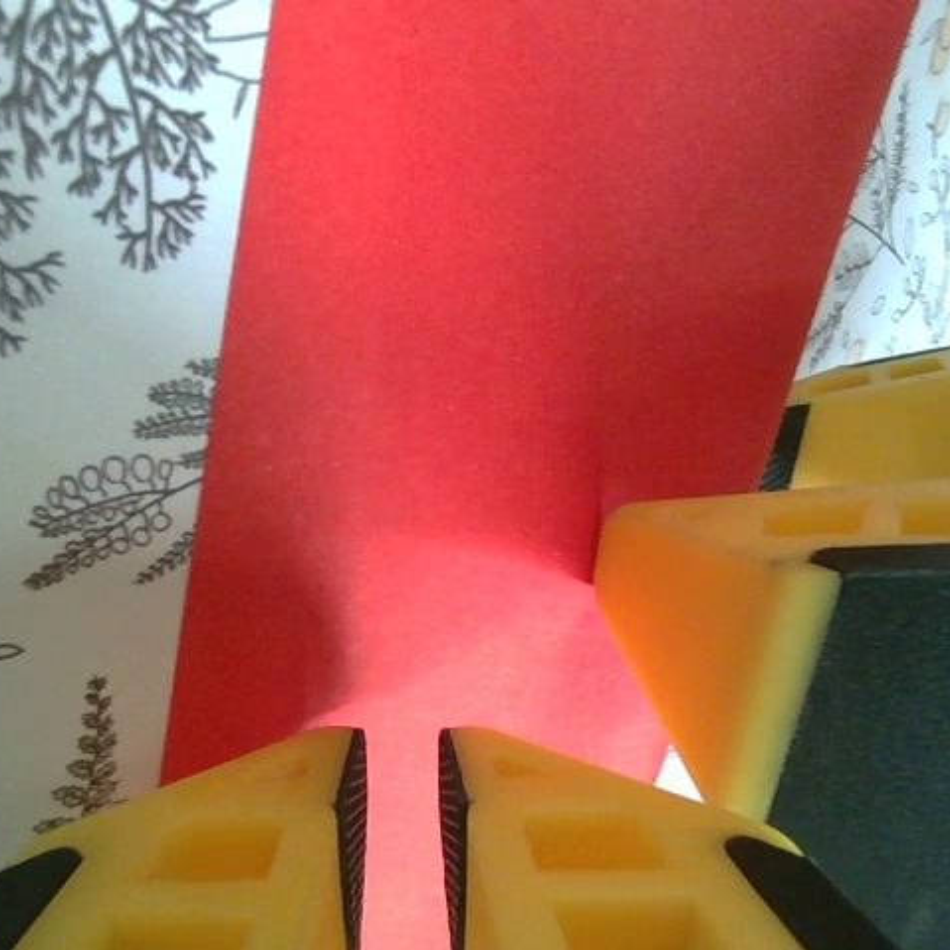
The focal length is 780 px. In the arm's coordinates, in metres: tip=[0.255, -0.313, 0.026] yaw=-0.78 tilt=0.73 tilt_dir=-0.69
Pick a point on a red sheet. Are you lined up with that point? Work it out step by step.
Red sheet: at (538, 227)
Where the gripper would land if it went straight down: (350, 718)
Gap right in the picture ≈ 0.028 m
Gap up in the picture ≈ 0.060 m
Picture right, in the arm's axes = (cos(yaw), sin(yaw)) = (cos(-0.78), sin(-0.78)) = (0.711, -0.703)
Picture up, in the arm's axes = (-sin(yaw), cos(yaw)) = (0.703, 0.711)
Move = gap right · picture right + gap up · picture up = 0.028 · (0.711, -0.703) + 0.060 · (0.703, 0.711) = (0.062, 0.023) m
Goal = tip + move = (0.255, -0.313) + (0.062, 0.023) = (0.317, -0.290) m
Length of the move = √(0.062² + 0.023²) = 0.066 m
Lined up (within 0.02 m)? 0.066 ≥ 0.02, so no
